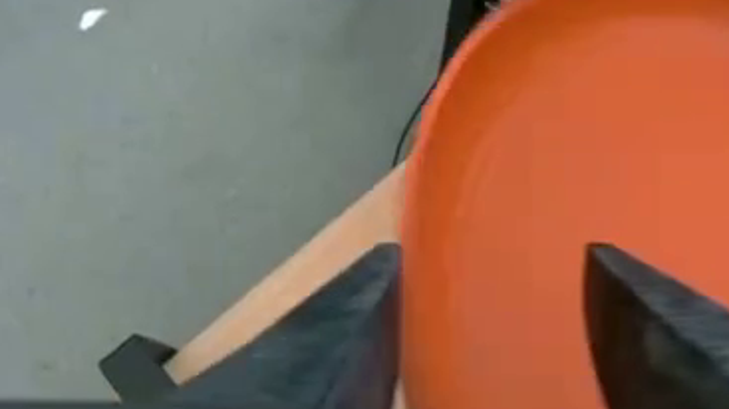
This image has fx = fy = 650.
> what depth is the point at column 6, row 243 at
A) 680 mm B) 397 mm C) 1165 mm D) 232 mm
C
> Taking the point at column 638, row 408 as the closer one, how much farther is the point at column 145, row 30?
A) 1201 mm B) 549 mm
A
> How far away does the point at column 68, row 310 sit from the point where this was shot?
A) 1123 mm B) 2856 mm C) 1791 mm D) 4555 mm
A
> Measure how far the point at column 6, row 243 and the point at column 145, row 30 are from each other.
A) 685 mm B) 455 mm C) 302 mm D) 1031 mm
B
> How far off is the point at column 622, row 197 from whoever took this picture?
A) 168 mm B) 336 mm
A
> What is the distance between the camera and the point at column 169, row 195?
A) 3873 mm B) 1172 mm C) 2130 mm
B
